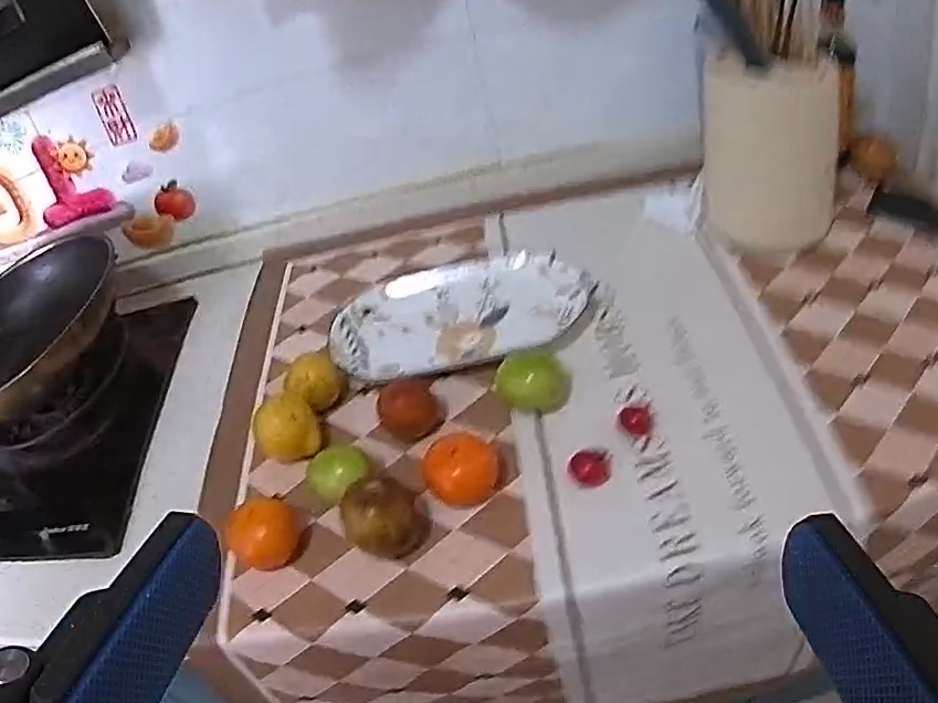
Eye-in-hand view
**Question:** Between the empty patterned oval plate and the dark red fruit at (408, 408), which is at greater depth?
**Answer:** empty patterned oval plate

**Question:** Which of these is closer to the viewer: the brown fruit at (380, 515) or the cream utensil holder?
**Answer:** brown fruit

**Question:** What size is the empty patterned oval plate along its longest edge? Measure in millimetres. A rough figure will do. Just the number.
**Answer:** 295

